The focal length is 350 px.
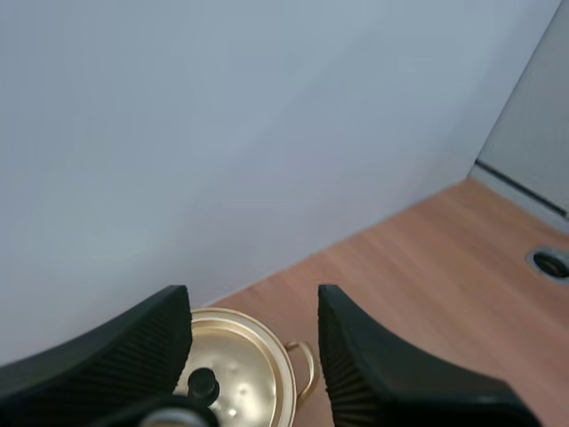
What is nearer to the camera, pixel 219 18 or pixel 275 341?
pixel 219 18

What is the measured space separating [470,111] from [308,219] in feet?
1.091

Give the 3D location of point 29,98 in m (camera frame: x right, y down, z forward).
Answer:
(-0.158, -0.069, 0.207)

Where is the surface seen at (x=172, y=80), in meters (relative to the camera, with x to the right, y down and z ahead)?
(-0.087, -0.097, 0.251)

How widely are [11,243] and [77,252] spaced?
0.048m

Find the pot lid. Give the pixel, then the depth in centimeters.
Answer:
[228, 374], 32.4 centimeters

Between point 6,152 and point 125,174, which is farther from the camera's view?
point 125,174

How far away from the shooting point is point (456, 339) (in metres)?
0.452

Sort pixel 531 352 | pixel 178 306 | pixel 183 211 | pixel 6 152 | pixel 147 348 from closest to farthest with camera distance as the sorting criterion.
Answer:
pixel 147 348 < pixel 178 306 < pixel 6 152 < pixel 183 211 < pixel 531 352

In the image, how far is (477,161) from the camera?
0.711 metres

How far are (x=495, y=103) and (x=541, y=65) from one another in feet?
0.271

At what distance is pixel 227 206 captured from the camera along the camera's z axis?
365mm

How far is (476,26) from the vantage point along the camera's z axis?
427mm

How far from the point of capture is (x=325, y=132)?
383 millimetres

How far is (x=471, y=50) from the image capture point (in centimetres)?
45.2

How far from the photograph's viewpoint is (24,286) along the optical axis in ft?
0.924

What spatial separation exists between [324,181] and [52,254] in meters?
0.294

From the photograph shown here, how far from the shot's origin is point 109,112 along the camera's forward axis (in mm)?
239
